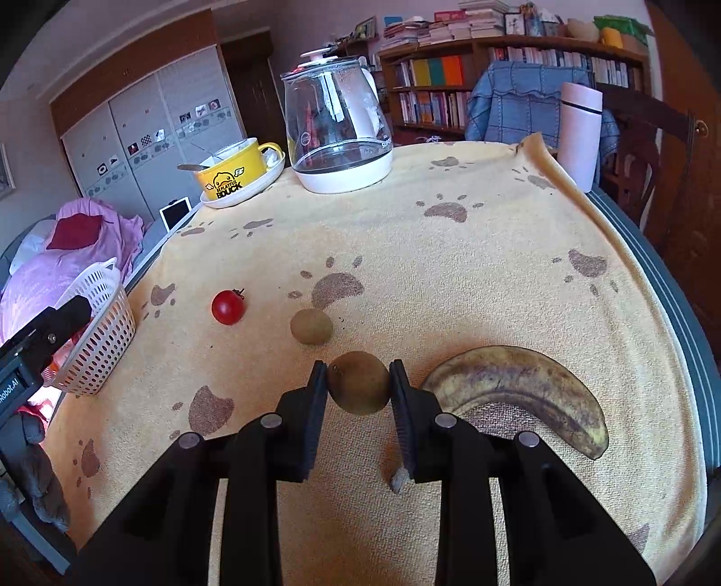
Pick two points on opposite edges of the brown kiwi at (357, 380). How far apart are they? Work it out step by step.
Physical span ≈ 2.8 cm
Edge pixels: (357, 350), (359, 415)
Span in pixels = √((359 − 357)² + (415 − 350)²) = 65 px
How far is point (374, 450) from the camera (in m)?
0.134
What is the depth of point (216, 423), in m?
0.160
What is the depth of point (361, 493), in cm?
11.7
